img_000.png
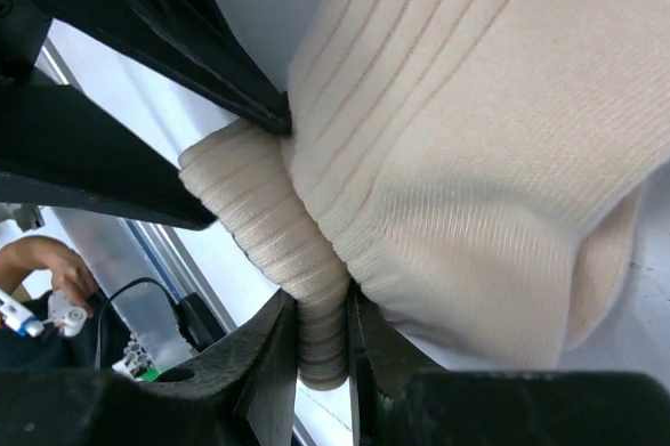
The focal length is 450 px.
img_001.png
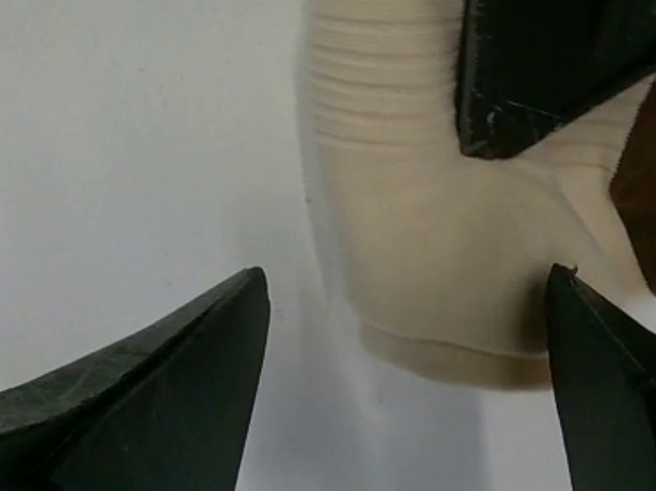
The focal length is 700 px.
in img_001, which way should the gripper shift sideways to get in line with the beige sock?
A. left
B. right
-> B
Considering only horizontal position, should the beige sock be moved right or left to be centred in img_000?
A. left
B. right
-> A
